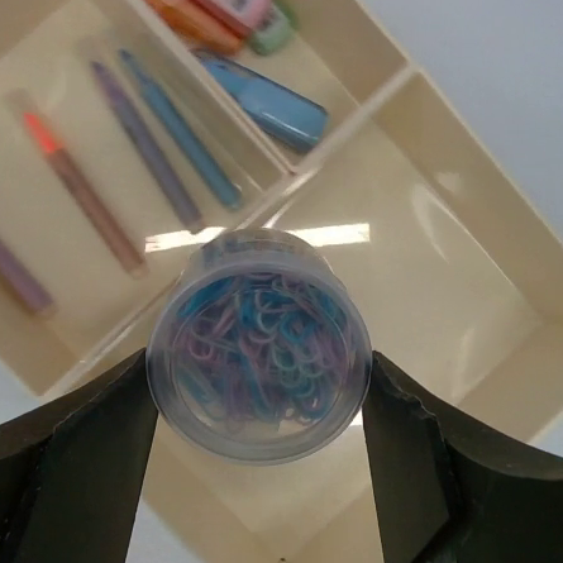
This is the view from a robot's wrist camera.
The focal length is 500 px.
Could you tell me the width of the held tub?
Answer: Around 5.9 centimetres.
